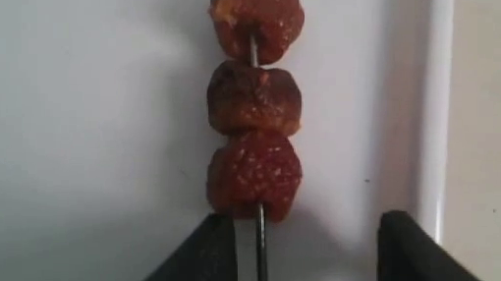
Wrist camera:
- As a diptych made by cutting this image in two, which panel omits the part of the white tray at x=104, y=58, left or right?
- right
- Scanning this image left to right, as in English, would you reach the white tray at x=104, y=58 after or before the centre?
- before
